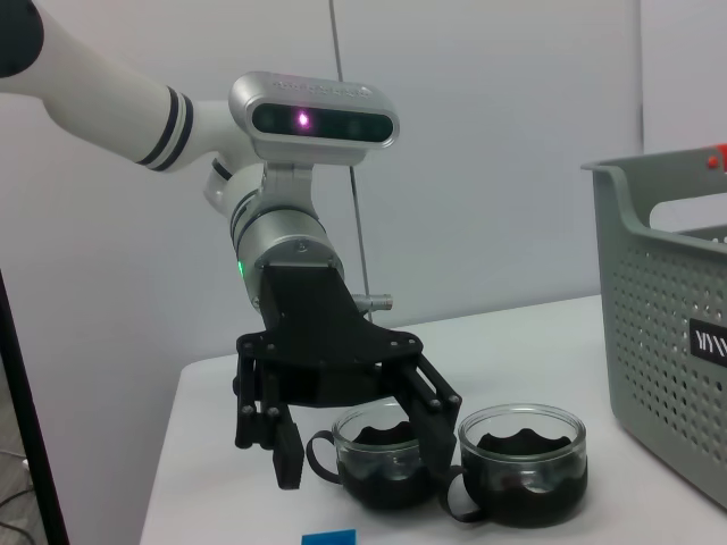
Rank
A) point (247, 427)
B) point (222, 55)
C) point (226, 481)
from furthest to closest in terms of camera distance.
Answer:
point (222, 55), point (226, 481), point (247, 427)

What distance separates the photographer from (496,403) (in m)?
0.585

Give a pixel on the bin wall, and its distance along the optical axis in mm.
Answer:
(670, 340), 416 mm

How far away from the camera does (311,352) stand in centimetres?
36.2

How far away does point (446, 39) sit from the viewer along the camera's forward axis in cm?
80.5

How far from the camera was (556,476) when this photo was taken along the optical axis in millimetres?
395

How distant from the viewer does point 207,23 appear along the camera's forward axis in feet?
2.522

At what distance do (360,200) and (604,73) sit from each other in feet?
1.088

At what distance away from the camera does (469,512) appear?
0.417 m

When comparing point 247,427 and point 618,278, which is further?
point 618,278

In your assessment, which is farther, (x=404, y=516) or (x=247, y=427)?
(x=404, y=516)

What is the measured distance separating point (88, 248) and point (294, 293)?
476mm

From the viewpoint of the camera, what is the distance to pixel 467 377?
0.654 meters

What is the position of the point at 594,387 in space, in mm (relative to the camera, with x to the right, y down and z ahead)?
(191, 97, 592)

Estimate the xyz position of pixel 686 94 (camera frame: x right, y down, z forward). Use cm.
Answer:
(35.5, -20.2, 78.0)

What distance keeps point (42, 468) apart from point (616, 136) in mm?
800

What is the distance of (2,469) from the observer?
1839 mm

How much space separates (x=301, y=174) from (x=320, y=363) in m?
0.166
